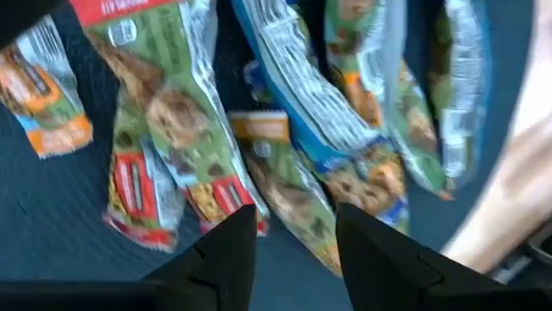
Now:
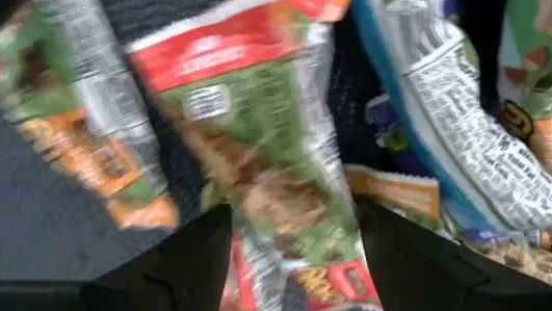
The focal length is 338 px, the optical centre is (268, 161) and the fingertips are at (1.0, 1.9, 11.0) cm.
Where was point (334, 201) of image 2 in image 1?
[213, 120]
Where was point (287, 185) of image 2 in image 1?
[178, 101]
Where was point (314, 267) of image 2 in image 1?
[202, 182]
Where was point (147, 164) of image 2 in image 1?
[66, 89]
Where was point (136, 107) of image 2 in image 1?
[59, 51]
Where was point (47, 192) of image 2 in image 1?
out of view
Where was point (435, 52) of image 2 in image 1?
[278, 21]
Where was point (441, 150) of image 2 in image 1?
[285, 88]
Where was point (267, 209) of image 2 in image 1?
[163, 122]
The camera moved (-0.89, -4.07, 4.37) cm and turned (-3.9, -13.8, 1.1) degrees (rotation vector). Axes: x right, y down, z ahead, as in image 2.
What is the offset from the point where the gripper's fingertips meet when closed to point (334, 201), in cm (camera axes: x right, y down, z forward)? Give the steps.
Same point in image 1: (213, 120)
Lens distortion: small
Corrected for the turn = (213, 120) rotated by (3.9, 13.8, -1.1) degrees = (294, 97)
Shift in y = 97 - 201 = -104 px
Pixels from centre = 97 - 161 = -64 px
Depth = (focal length * move down - pixels from centre * move ahead) / shift = (338 * (-4.07) - (-64) * 4.37) / (-104) = (-1375.66 - (-279.68)) / (-104) = -1095.98 / (-104) = 10.5 cm
Right of the camera = (x - centre x) * depth / focal length = (334 - 268) * 10.5 / 338 = 2.1 cm
Down from the camera = (y - centre y) * depth / focal length = (201 - 161) * 10.5 / 338 = 1.2 cm
Offset = (right, down, depth) - fingertips = (2.1, 1.2, 10.5) - (1.0, 1.9, 11.0) = (1.1, -0.7, -0.5) cm
Between the fingers? yes
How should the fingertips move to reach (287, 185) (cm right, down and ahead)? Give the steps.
Same point in image 1: (178, 101)
Lens distortion: small
Corrected for the turn = (178, 101) rotated by (3.9, 13.8, -1.1) degrees = (259, 80)
Shift in y = 80 - 185 = -105 px
Pixels from centre = 80 - 161 = -81 px
Depth = (focal length * move down - pixels from centre * move ahead) / shift = (338 * (-4.07) - (-81) * 4.37) / (-105) = (-1375.66 - (-353.97)) / (-105) = -1021.69 / (-105) = 9.7 cm
Right of the camera = (x - centre x) * depth / focal length = (287 - 268) * 9.7 / 338 = 0.5 cm
Down from the camera = (y - centre y) * depth / focal length = (185 - 161) * 9.7 / 338 = 0.7 cm
Offset = (right, down, depth) - fingertips = (0.5, 0.7, 9.7) - (1.0, 1.9, 11.0) = (-0.5, -1.2, -1.3) cm
Between the fingers? maybe
